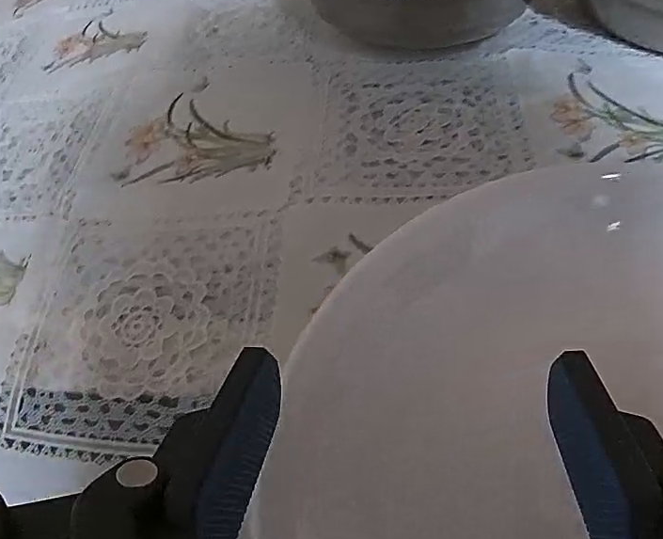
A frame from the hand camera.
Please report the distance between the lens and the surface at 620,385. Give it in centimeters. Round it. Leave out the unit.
16
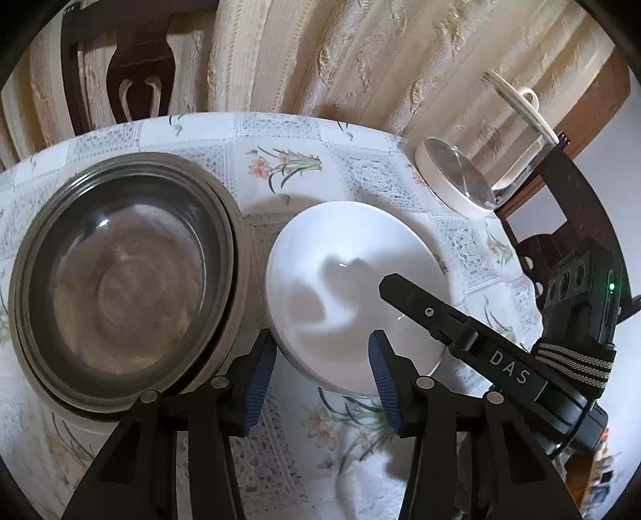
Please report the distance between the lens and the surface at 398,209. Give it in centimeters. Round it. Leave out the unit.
25
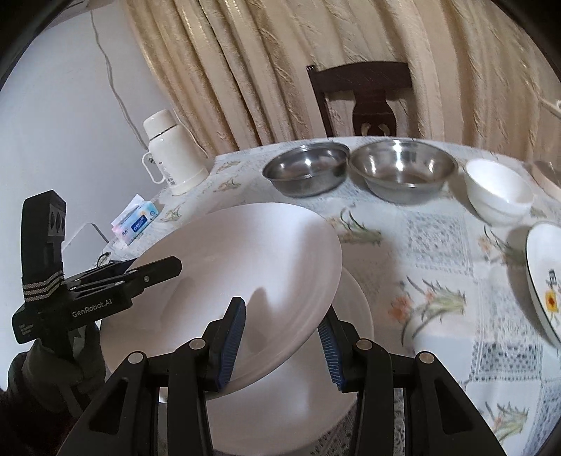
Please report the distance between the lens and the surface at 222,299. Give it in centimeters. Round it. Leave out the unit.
17
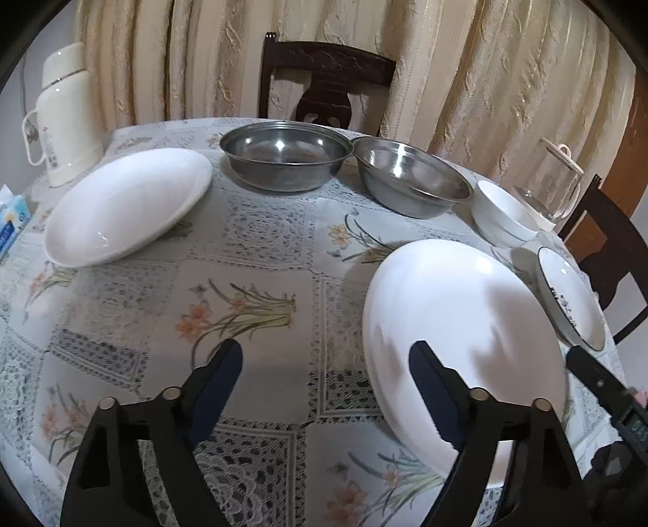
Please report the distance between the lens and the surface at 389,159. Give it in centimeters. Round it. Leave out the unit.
30
